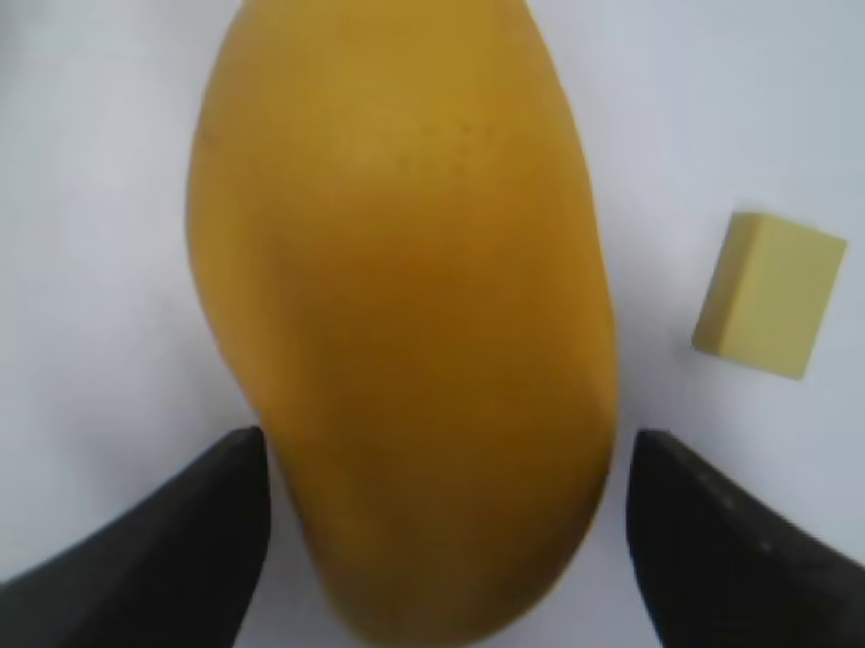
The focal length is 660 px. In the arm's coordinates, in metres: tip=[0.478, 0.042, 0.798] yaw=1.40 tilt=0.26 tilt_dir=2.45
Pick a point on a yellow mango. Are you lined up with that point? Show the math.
Yellow mango: pixel (395, 249)
Going straight down, the gripper lands at: (428, 429)
Error right in the picture ≈ -0.012 m
Error up in the picture ≈ 0.044 m
Picture right, in the arm's axes = (cos(yaw), sin(yaw)) = (cos(1.40), sin(1.40)) = (0.170, 0.985)
Picture up, in the arm's axes = (-sin(yaw), cos(yaw)) = (-0.985, 0.170)
Move = error right * picture right + error up * picture up = -0.012 * (0.170, 0.985) + 0.044 * (-0.985, 0.170) = (-0.045, -0.004) m
Target = tip + move = (0.478, 0.042) + (-0.045, -0.004) = (0.433, 0.038) m
Distance to move = sqrt((-0.045)^2 + (-0.004)^2) = 0.045 m
Lined up (within 0.02 m)? 0.045 >= 0.02, so no
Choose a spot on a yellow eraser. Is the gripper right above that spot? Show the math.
Yellow eraser: pixel (776, 270)
Going straight down, the gripper lands at: (428, 429)
Error right in the picture ≈ 0.071 m
Error up in the picture ≈ 0.036 m
Picture right, in the arm's axes = (cos(yaw), sin(yaw)) = (cos(1.40), sin(1.40)) = (0.170, 0.985)
Picture up, in the arm's axes = (-sin(yaw), cos(yaw)) = (-0.985, 0.170)
Move = error right * picture right + error up * picture up = 0.071 * (0.170, 0.985) + 0.036 * (-0.985, 0.170) = (-0.023, 0.076) m
Target = tip + move = (0.478, 0.042) + (-0.023, 0.076) = (0.455, 0.118) m
Distance to move = sqrt((-0.023)^2 + 0.076^2) = 0.079 m
Lined up (within 0.02 m)? 0.079 >= 0.02, so no
